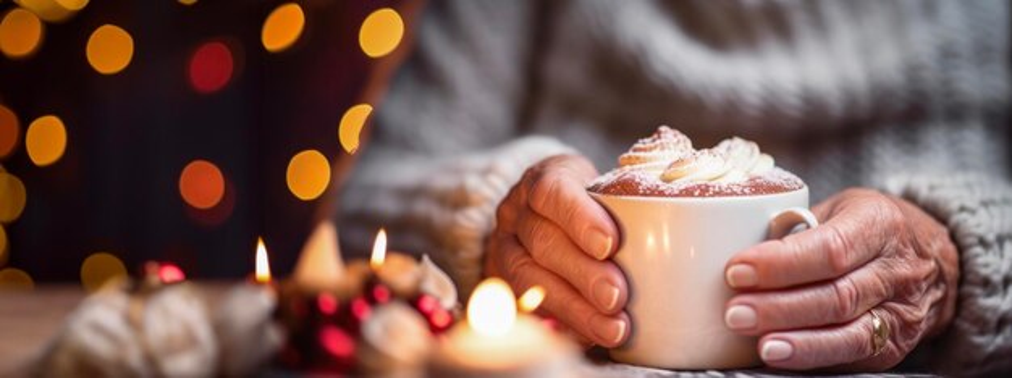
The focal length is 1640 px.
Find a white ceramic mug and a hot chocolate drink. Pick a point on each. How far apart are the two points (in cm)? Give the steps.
White ceramic mug: pixel (692, 272), depth ≈ 68.7 cm
Hot chocolate drink: pixel (694, 170), depth ≈ 69.5 cm
Gap across the image ≈ 4.3 cm
Depth gap = 69.5 − 68.7 = 0.8 cm
Distance = √(gap across the image² + depth gap²) = √(4.3² + 0.8²) = 4.4 cm
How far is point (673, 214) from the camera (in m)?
0.685
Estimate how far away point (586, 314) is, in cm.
73.0
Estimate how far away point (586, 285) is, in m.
0.724
